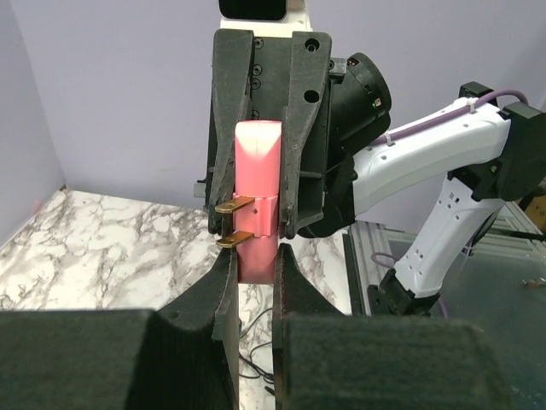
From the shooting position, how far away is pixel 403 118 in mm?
706

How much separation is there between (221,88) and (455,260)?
2.718 ft

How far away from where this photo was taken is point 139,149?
78.9 cm

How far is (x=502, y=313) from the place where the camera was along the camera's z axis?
0.707 m

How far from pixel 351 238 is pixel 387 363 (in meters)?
0.832

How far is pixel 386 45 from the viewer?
623mm

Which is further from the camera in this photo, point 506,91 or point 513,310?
point 513,310

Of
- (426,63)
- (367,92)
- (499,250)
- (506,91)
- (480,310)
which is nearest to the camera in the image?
(367,92)

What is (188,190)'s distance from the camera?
2.797 ft

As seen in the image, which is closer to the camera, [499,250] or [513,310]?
[513,310]

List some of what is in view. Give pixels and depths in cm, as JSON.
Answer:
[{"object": "pink plug", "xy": [258, 171], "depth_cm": 11.7}]

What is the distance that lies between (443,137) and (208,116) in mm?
525

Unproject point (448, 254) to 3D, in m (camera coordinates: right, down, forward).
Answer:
(0.248, 0.066, 0.477)

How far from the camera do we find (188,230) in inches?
30.62

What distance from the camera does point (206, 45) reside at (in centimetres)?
64.6

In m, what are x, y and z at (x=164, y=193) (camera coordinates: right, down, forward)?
(-0.287, -0.040, 0.860)

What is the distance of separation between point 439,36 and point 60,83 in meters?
0.766

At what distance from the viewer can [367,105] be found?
0.267 meters
